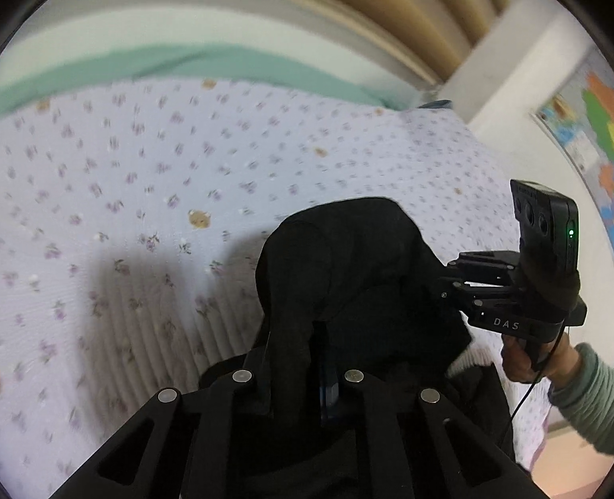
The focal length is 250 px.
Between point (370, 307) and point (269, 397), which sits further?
point (370, 307)

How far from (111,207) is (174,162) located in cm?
8.2

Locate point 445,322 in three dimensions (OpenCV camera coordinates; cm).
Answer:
(13.1, 6.7, 19.7)

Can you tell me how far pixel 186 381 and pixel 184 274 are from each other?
0.277ft

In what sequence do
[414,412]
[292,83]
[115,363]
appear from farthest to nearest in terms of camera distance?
[292,83] > [115,363] > [414,412]

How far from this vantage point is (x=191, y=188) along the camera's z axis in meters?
0.216

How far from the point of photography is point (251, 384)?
0.242ft

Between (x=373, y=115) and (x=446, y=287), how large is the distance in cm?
39.4

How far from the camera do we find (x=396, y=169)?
1.436 ft

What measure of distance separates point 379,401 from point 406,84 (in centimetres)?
80.6

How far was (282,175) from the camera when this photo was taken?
0.287 metres

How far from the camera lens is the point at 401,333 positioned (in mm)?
191

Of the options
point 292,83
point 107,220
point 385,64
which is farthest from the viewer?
point 385,64

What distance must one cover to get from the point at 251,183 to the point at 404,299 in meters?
0.196

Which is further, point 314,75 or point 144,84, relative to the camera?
point 314,75

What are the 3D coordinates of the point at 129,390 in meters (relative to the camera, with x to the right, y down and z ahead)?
(-0.124, 0.097, 0.115)

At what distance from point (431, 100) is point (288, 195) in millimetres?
716

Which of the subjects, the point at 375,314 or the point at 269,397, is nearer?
the point at 269,397

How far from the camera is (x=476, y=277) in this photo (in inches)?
7.85

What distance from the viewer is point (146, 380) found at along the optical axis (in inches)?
4.98

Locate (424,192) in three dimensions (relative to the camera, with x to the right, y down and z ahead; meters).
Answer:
(0.245, -0.120, 0.459)

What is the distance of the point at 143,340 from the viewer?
139mm

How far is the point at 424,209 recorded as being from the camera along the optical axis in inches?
17.04
